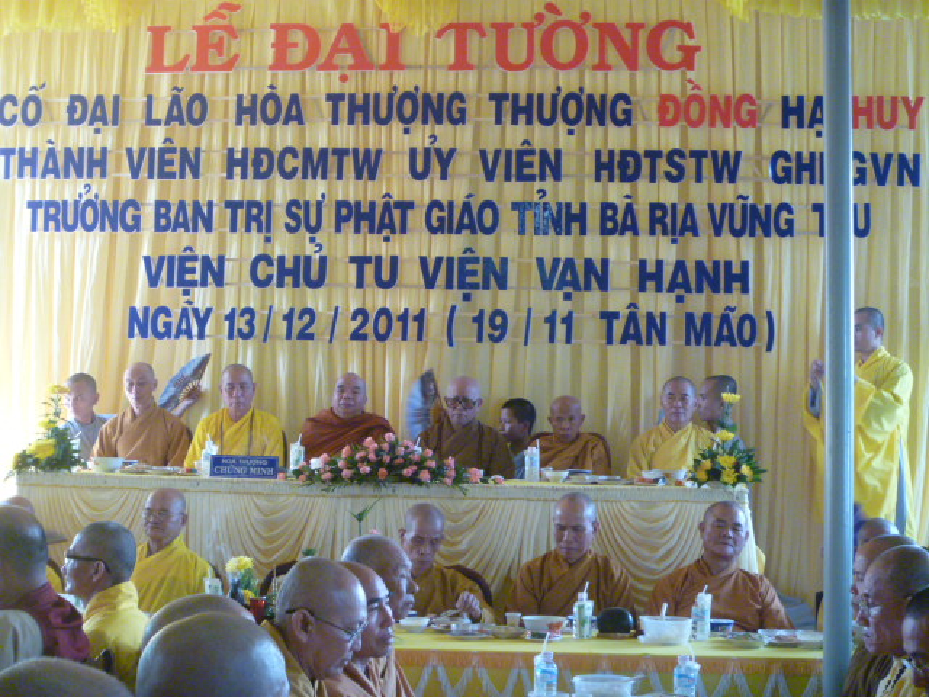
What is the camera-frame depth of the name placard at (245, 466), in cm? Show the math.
Edge pixels: (210, 465), (280, 468)
Physical size across the line of sight: about 32.7 cm
Size in the image = sqrt((280 - 210)^2 + (468 - 465)^2) = 70 px
Focal length: about 1660 px
Depth = focal length * physical size / size in the image = 1660 * 32.7 / 70 = 775.5 cm
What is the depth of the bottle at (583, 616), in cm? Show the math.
Edge pixels: (585, 588), (586, 638)
Physical size across the line of sight: about 18.0 cm
Size in the image = sqrt((586 - 585)^2 + (638 - 588)^2) = 50 px
Depth = focal length * physical size / size in the image = 1660 * 18.0 / 50 = 597.6 cm
